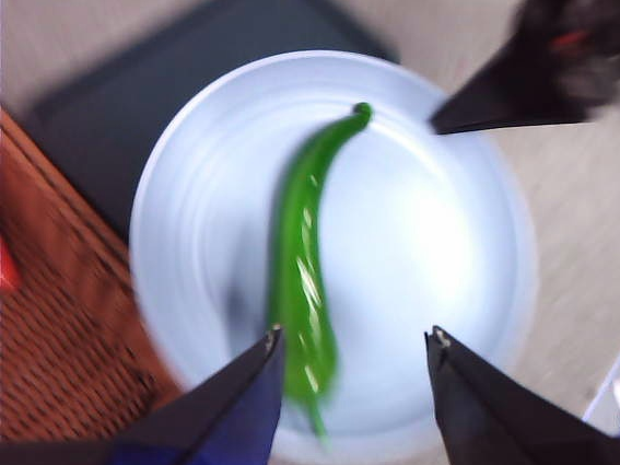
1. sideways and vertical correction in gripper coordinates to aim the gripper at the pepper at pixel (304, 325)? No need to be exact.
Move 3 cm to the left and 5 cm down.
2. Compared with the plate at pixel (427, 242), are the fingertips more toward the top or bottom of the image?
The fingertips are closer to the bottom edge than the plate at pixel (427, 242).
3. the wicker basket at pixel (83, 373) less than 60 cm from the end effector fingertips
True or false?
True
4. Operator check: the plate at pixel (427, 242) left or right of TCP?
right
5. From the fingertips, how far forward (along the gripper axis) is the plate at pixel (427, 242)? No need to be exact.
19 cm along the approach axis.
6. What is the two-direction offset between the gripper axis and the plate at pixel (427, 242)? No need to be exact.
Aligning the claw with the plate at pixel (427, 242) in the gripper's own frame takes 4 cm to the right and 4 cm down.
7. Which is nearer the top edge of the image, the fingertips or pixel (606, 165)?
Pixel (606, 165) is closer to the top edge than the fingertips.
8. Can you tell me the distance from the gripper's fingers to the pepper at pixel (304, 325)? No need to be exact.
The gap is 12 cm.
